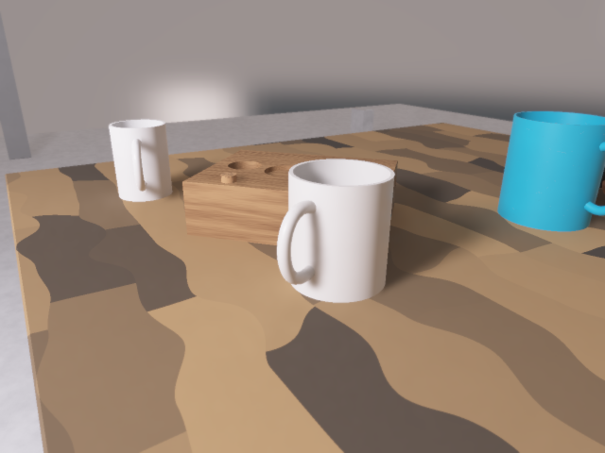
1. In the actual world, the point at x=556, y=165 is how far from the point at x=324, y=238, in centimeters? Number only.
29.2
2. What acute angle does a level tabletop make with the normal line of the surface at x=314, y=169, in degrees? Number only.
0
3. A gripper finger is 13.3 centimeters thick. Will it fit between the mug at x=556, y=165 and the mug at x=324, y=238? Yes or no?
Yes
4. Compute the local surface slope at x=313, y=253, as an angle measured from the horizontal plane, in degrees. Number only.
90
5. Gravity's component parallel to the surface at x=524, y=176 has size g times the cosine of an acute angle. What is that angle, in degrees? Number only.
0
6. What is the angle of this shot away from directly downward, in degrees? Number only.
68
